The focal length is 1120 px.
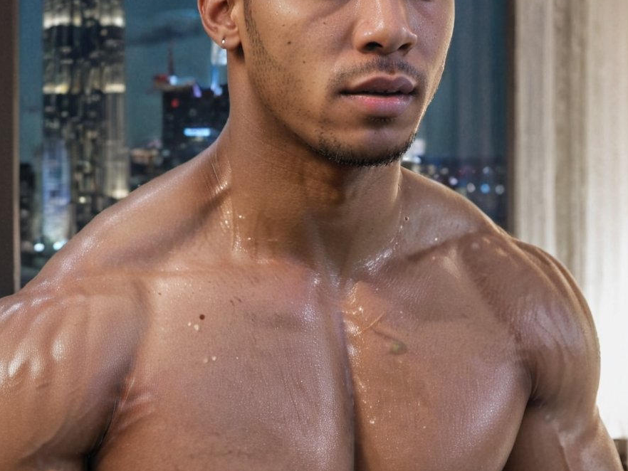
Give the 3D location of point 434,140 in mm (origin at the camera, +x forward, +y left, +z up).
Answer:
(3496, -378, 298)

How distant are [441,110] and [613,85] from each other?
64 centimetres

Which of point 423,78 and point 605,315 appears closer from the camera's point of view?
point 423,78

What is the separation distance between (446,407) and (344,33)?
0.35m

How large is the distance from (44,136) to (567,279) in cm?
263

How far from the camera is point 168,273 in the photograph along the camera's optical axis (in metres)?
0.97

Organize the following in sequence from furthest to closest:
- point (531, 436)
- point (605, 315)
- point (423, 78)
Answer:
1. point (605, 315)
2. point (531, 436)
3. point (423, 78)

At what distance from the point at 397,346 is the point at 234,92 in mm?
272

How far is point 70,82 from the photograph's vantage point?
137 inches

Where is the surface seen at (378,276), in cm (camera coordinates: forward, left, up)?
(105, -6, -4)

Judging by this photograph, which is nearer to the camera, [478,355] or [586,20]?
[478,355]

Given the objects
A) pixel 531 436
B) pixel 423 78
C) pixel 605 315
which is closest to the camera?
pixel 423 78

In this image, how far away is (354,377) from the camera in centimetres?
100

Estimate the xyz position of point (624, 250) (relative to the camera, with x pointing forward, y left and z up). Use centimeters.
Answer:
(299, -82, -4)

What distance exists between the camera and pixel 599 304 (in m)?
3.04

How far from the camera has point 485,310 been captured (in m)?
1.05

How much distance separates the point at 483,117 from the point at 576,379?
96.6 inches

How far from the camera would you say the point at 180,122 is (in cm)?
353

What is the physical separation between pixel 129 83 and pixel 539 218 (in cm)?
135

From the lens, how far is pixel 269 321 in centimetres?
98

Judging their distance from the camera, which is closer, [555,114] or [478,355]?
[478,355]

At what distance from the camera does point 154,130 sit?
354cm

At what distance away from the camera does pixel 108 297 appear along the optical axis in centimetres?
94
